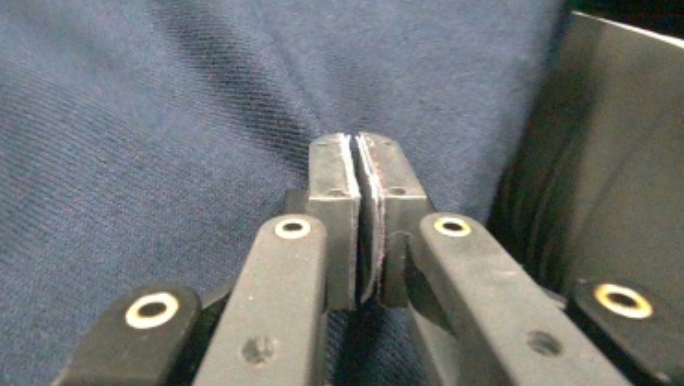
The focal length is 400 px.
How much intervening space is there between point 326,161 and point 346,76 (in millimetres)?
75

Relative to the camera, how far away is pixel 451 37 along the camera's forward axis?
0.180m

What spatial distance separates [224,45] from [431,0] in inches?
3.88

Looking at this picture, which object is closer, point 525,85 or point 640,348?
point 640,348

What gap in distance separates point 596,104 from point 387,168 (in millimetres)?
229

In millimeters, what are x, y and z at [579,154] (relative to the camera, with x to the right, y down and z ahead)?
(152, -25, 261)

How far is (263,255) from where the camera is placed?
0.071 meters

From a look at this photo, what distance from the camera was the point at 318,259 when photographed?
0.233ft

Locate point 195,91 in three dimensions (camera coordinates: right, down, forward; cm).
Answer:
(-5.9, -4.1, 15.9)

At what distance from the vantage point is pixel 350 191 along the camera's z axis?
0.090m

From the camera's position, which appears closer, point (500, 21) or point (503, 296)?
point (503, 296)

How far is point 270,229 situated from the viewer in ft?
0.258

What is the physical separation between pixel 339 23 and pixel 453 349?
0.492ft

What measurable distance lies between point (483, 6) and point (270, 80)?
0.361 ft

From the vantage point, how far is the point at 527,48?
18.4 centimetres

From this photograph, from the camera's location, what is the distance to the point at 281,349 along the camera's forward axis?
0.053 m

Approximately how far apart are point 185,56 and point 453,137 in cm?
11.4

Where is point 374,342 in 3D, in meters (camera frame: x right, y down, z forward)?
(0.008, 0.038, 0.103)

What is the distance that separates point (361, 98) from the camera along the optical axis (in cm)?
16.3

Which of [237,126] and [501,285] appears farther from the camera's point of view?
[237,126]

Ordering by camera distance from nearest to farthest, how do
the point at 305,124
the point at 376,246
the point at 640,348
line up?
the point at 640,348, the point at 376,246, the point at 305,124

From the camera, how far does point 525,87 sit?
17.8 cm

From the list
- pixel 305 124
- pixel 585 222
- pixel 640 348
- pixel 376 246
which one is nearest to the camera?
pixel 640 348
